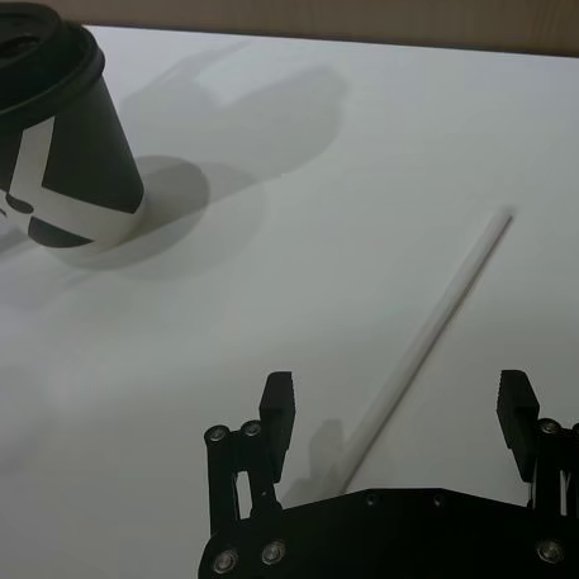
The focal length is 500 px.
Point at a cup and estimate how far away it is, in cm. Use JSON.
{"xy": [52, 137], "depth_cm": 21.1}
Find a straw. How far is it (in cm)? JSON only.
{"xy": [446, 321], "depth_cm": 23.0}
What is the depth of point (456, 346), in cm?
22.1
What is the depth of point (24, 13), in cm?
21.8
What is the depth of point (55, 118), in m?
0.207
